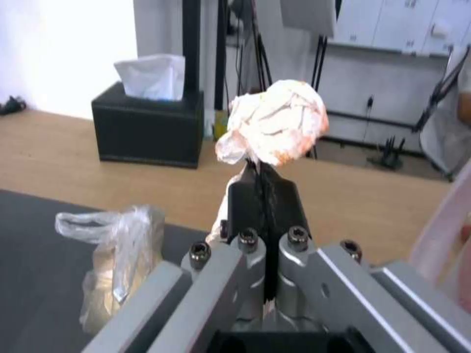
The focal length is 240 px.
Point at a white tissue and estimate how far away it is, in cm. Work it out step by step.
Pixel: (154, 77)
Edges: (120, 77), (184, 77)
Apparent size = 184 - 120 = 64 px
Actual size: about 12.4 cm
Depth = focal length * actual size / apparent size = 240 * 12.4 / 64 = 46.5 cm
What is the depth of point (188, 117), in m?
0.466
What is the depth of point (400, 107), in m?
2.828
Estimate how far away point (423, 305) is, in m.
0.063
